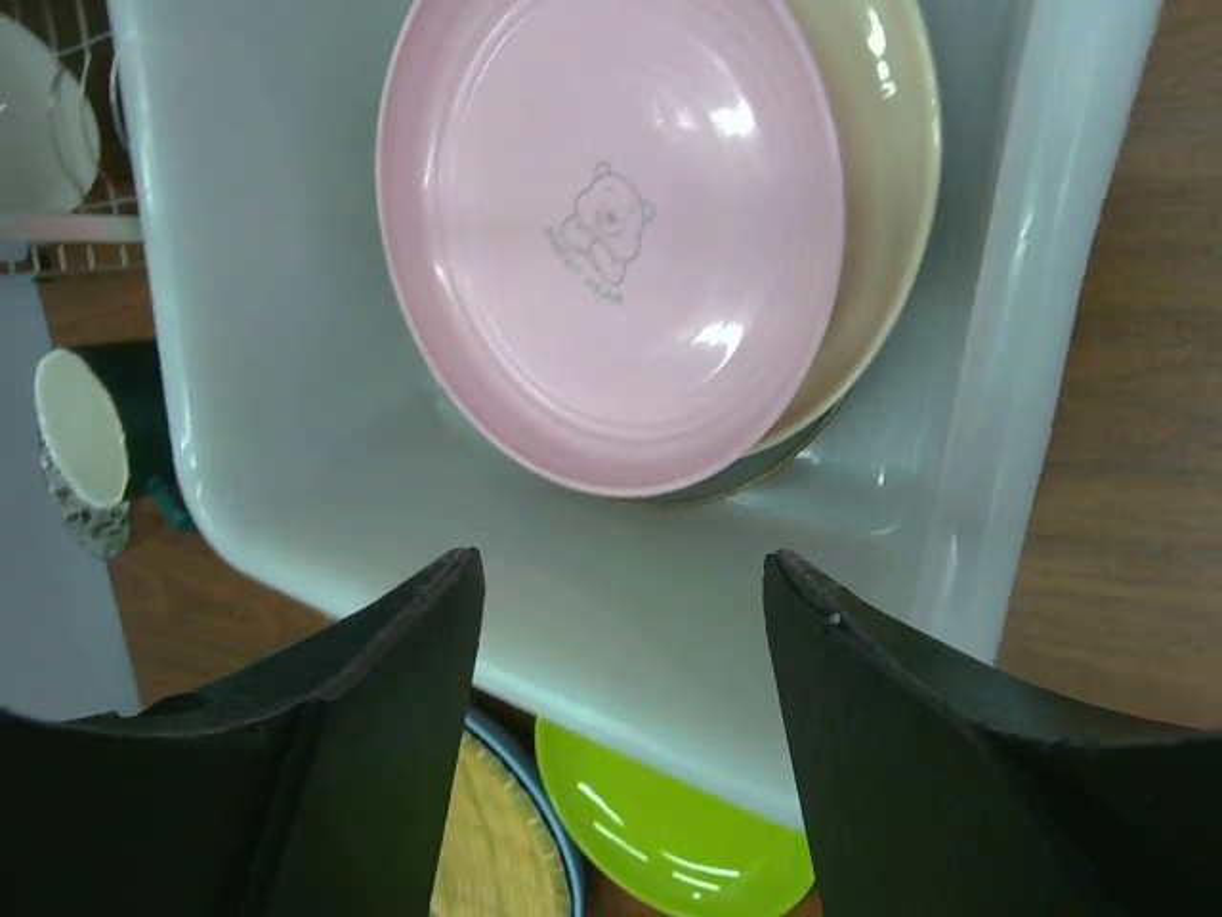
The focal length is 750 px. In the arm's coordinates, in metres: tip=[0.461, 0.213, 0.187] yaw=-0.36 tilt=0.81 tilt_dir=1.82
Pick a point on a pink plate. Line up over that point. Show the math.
Pink plate: at (611, 230)
Where the gripper would land: (848, 425)
Gap right in the picture: about -0.081 m
Gap up in the picture: about 0.072 m
Picture right, in the arm's axes = (cos(yaw), sin(yaw)) = (cos(-0.36), sin(-0.36)) = (0.936, -0.352)
Picture up, in the arm's axes = (-sin(yaw), cos(yaw)) = (0.352, 0.936)
Move = gap right * picture right + gap up * picture up = -0.081 * (0.936, -0.352) + 0.072 * (0.352, 0.936) = (-0.050, 0.096) m
New position = tip + move = (0.461, 0.213) + (-0.050, 0.096) = (0.411, 0.309) m
Length of the move = sqrt((-0.050)^2 + 0.096^2) = 0.108 m
Already lined up (within 0.02 m)? 0.108 >= 0.02, so no
